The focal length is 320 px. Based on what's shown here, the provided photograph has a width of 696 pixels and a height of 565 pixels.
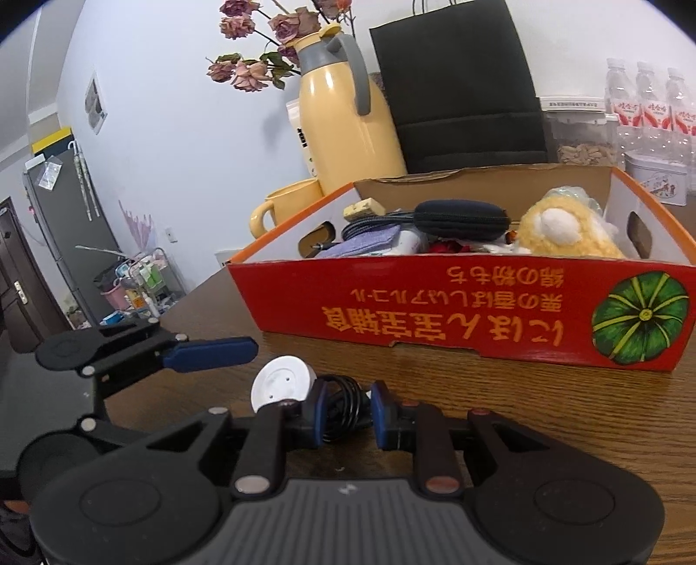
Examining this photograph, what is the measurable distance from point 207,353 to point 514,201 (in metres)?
0.336

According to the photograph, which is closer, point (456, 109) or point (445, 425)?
point (445, 425)

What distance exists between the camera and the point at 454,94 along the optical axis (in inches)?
16.13

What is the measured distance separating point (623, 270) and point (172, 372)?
35.1cm

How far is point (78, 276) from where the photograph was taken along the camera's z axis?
188.8cm

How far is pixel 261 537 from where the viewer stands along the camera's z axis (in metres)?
0.041

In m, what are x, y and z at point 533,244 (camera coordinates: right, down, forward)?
(0.106, -0.040, 0.162)

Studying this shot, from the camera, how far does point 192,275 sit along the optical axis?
1.553 m

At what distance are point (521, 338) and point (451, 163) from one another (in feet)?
1.398

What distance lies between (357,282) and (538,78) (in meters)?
0.552

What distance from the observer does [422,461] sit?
0.064 m

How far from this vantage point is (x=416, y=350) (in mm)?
208

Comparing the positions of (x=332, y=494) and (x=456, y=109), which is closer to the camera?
(x=332, y=494)

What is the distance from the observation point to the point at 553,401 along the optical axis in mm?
141

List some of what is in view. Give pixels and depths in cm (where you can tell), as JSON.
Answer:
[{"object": "puck", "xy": [282, 380], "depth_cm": 16.6}, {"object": "black pouch", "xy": [461, 217], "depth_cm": 20.9}, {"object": "yellow plush toy", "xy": [560, 234], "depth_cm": 14.4}, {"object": "box", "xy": [478, 313], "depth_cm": 16.4}, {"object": "coiled black cable", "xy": [345, 402]}]

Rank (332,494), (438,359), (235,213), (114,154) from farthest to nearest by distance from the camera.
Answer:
1. (114,154)
2. (235,213)
3. (438,359)
4. (332,494)

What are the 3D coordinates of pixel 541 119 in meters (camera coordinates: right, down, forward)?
(0.285, -0.287, 0.350)

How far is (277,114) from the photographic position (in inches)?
28.66
